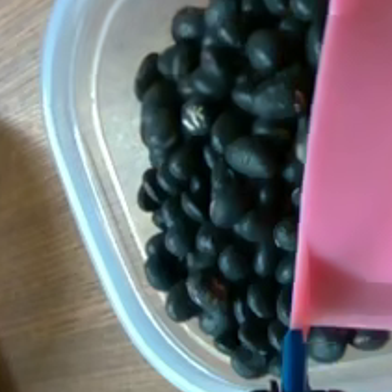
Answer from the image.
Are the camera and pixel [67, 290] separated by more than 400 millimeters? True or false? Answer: false
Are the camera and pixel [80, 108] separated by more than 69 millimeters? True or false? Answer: true
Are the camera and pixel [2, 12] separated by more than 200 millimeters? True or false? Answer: true
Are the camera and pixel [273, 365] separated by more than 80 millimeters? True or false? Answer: true
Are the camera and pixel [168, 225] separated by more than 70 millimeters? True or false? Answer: true
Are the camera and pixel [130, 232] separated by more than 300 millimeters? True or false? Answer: false
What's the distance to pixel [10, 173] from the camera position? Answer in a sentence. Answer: The camera is 283 millimeters from pixel [10, 173].
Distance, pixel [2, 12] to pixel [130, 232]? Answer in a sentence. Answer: I'd say 152 millimeters.
